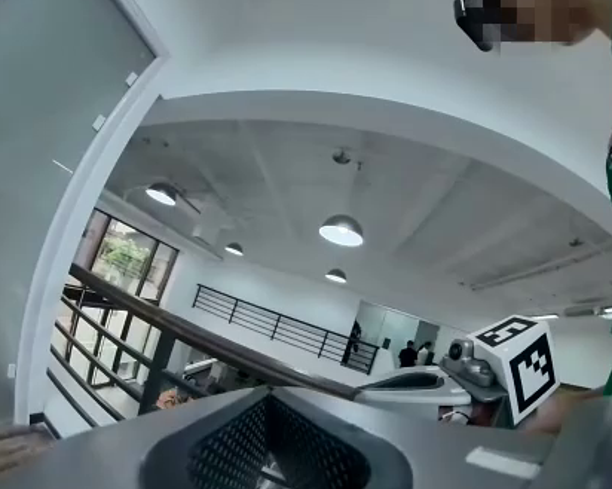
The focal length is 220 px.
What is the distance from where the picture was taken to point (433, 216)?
12.875 ft

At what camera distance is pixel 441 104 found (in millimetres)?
933

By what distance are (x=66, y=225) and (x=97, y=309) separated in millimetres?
4301

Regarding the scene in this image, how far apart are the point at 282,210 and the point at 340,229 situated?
8.743ft

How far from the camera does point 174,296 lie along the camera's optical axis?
535.1cm

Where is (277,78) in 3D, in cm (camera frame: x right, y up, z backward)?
(-12.5, 88.4, -106.9)

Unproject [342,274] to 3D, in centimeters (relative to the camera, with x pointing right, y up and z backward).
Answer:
(86.7, -68.9, -528.6)

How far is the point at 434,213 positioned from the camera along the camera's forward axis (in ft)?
12.595

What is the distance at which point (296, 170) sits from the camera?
3680mm

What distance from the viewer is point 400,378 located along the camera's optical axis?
19.3 centimetres

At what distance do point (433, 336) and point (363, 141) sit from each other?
599.4 centimetres

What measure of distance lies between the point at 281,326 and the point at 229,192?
3.643 meters

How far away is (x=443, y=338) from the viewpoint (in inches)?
237.43

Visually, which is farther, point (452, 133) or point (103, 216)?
point (103, 216)

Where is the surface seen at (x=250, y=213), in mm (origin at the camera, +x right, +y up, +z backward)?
(-1322, 773, -5305)

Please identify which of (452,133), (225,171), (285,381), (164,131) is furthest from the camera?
(225,171)

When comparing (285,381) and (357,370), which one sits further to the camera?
(357,370)

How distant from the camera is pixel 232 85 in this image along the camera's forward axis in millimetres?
1093

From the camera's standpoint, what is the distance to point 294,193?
4.293 metres

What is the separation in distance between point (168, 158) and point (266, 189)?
77.15 inches

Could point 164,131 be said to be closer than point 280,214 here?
Yes

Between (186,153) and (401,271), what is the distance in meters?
5.756

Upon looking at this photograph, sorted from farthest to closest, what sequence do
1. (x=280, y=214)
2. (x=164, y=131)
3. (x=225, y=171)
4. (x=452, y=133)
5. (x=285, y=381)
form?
1. (x=280, y=214)
2. (x=225, y=171)
3. (x=164, y=131)
4. (x=452, y=133)
5. (x=285, y=381)
